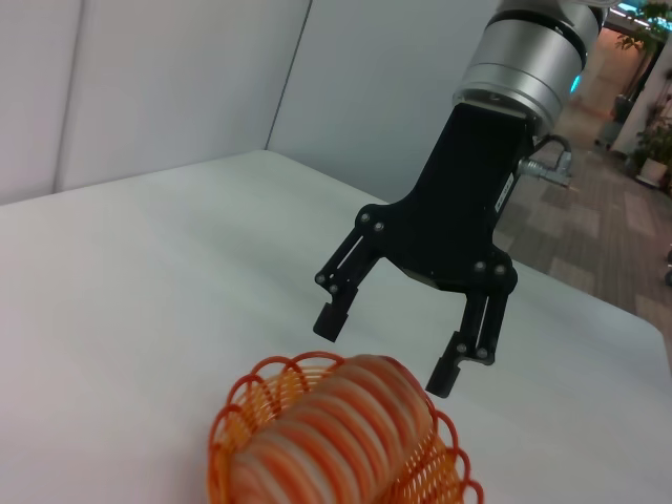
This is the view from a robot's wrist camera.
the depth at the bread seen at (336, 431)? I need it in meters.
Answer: 0.304 meters
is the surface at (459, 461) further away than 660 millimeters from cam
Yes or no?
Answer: no
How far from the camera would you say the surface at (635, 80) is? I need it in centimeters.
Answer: 564.0 centimeters
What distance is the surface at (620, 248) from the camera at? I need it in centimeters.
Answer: 341.9 centimeters
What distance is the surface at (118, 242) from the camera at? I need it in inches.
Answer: 20.8 inches
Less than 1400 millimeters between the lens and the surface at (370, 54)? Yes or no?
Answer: yes
